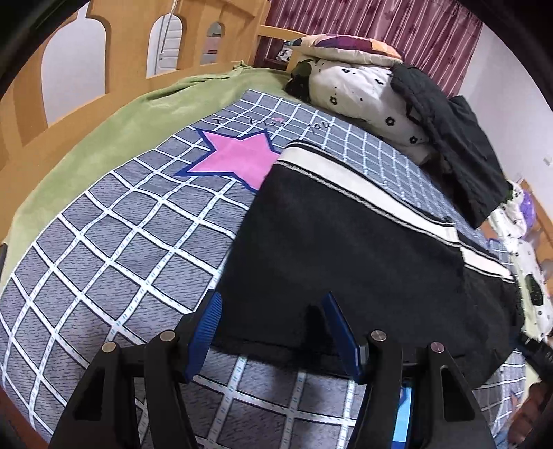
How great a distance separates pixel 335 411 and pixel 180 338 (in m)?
0.12

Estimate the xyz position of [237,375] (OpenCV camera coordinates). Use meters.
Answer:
(-0.022, 0.085, 0.112)

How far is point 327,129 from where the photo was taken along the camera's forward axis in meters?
0.41

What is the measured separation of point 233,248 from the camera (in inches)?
6.60

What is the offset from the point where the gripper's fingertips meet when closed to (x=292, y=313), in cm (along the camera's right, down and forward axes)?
(1.4, 1.6, 0.9)

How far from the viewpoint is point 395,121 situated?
0.43 m

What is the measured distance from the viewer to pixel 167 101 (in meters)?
0.34

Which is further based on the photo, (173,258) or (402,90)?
(402,90)

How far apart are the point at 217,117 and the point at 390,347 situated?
0.40m

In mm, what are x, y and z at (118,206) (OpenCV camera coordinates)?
(-145, -32, 159)

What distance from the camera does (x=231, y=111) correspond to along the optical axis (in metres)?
0.36

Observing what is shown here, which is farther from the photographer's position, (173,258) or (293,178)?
(293,178)

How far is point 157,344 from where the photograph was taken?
6.6 cm

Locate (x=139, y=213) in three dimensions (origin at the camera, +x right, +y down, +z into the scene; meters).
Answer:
(-0.121, -0.024, 0.165)

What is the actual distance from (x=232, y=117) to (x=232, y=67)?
0.59 m

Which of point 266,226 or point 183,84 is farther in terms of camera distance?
point 183,84

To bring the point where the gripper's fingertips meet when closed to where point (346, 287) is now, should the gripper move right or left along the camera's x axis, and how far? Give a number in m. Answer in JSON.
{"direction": "right", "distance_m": 0.060}

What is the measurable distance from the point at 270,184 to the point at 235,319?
0.441 feet

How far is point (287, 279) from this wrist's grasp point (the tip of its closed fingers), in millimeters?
27

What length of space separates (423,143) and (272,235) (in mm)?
586

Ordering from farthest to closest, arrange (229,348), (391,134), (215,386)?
1. (391,134)
2. (229,348)
3. (215,386)

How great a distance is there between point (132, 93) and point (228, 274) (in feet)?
1.39

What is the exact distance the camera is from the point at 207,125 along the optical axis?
29.9 cm

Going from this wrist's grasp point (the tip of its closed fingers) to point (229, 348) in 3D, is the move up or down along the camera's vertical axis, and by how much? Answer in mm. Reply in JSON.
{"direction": "down", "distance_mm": 36}

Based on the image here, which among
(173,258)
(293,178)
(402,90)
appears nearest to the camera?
(173,258)

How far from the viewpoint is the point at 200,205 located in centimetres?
19.3

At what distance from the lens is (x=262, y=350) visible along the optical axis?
12.8cm
